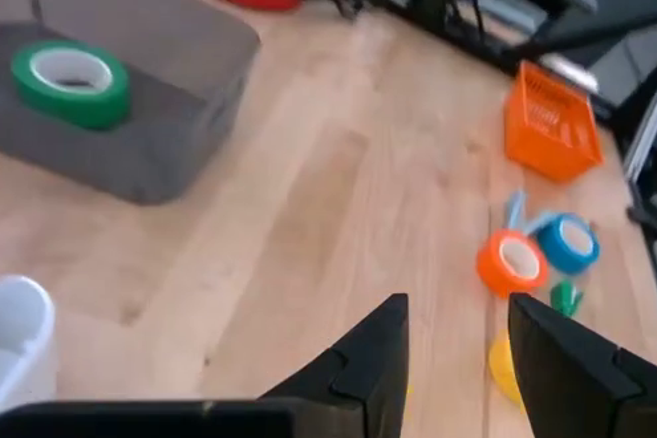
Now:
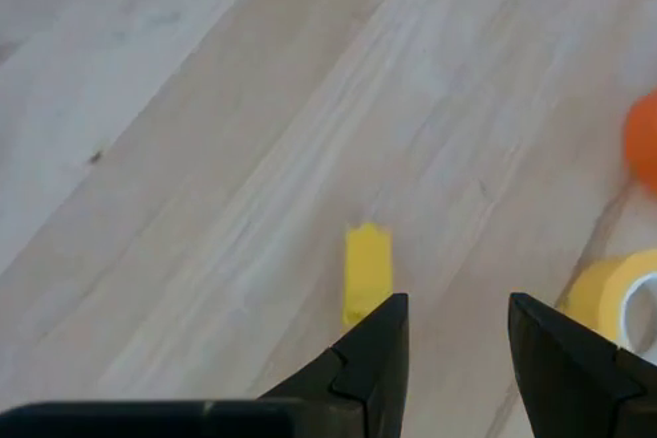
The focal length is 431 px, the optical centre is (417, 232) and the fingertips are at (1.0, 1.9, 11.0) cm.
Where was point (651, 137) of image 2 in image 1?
[492, 268]
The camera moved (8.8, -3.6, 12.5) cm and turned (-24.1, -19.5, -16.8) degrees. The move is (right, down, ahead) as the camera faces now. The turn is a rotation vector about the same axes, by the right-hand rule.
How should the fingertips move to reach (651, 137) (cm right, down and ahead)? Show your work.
Match in image 1: (492, 268)
Lens distortion: small, but the parallax is too slight for a reliable depth
Depth ≈ 19.6 cm
Right of the camera = (x − centre x) × depth / focal length = (651 − 417) × 19.6 / 431 = 10.6 cm
Down from the camera = (y − centre y) × depth / focal length = (137 − 232) × 19.6 / 431 = -4.3 cm
Offset = (right, down, depth) − fingertips = (10.6, -4.3, 19.6) − (1.0, 1.9, 11.0) = (9.6, -6.2, 8.6) cm
If I closed now, would that point be between the fingertips? no
